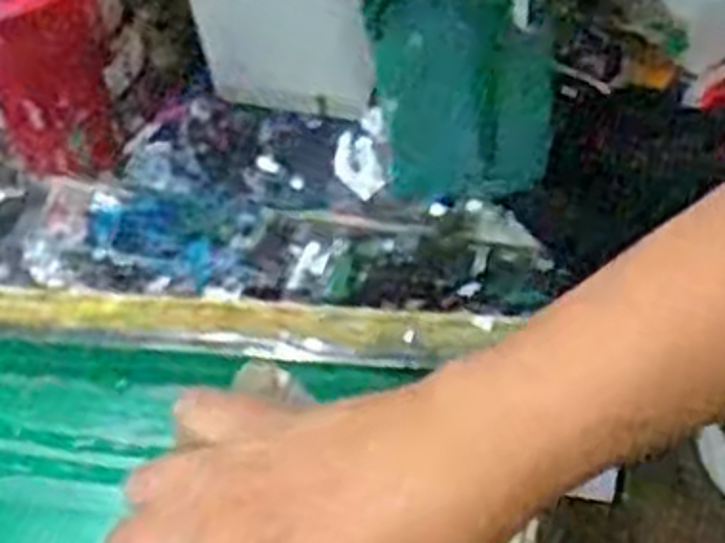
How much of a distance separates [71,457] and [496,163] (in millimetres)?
267

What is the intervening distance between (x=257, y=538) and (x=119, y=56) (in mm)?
386

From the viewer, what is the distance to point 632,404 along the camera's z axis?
40.2 centimetres

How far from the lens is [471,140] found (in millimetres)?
693

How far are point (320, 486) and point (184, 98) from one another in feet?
1.383

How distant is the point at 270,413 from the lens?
1.522 feet

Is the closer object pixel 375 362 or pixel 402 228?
pixel 375 362

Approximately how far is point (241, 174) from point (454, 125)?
6.00 inches

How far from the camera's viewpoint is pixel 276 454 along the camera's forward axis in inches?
17.51

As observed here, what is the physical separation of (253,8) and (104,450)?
0.803 ft

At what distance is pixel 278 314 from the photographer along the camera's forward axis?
0.621 m

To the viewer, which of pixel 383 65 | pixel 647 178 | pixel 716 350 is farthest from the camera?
pixel 647 178

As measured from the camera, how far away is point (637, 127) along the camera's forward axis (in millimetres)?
723

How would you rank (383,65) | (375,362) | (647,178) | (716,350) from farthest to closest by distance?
(647,178) → (383,65) → (375,362) → (716,350)

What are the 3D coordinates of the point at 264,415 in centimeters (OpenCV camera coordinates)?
(-3.4, 5.0, 46.4)

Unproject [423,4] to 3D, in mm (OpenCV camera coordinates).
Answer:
(29, -130, 618)

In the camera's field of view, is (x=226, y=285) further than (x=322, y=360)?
Yes

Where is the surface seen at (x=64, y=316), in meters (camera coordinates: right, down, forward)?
(-0.146, 0.021, 0.655)

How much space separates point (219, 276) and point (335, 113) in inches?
4.71

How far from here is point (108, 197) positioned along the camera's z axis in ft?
2.578

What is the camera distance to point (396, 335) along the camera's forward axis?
599 mm

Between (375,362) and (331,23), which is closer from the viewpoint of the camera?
(375,362)

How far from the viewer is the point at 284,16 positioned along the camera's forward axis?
27.85 inches
